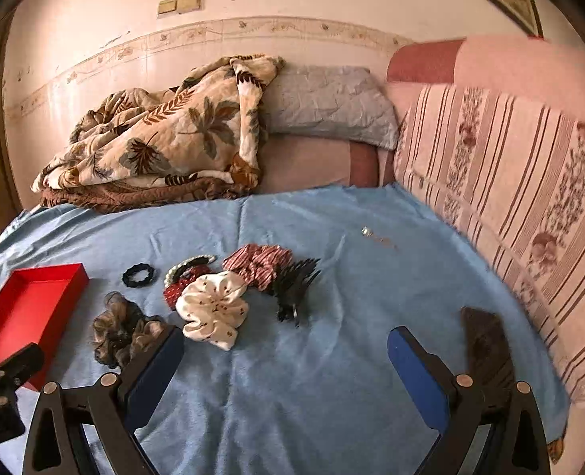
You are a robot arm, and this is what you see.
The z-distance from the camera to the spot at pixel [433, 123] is 47.7 cm.
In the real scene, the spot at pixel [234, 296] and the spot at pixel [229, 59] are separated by 77.2 cm, point to point.
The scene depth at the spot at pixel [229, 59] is 63.5 cm.
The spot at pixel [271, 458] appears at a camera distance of 14.4 cm.
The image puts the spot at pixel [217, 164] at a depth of 58.6 cm.
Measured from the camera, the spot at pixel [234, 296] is 26.4 cm away.
